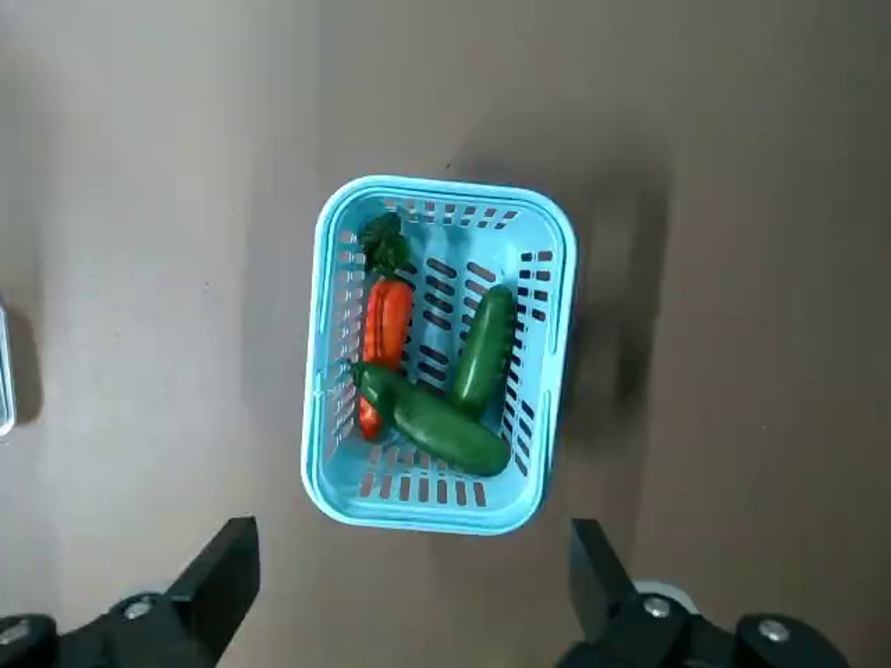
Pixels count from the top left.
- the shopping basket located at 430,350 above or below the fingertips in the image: above
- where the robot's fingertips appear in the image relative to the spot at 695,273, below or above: below
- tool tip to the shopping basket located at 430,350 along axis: 414 millimetres
